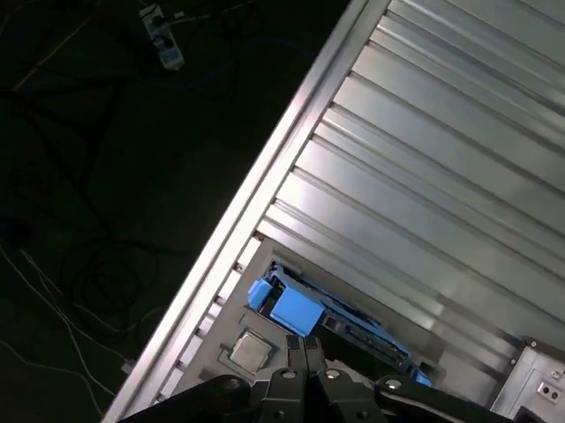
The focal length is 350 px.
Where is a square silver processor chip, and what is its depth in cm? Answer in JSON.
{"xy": [250, 352], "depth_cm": 34.2}
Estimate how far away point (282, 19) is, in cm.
123.0
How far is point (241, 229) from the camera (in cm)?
36.8
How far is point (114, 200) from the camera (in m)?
1.205
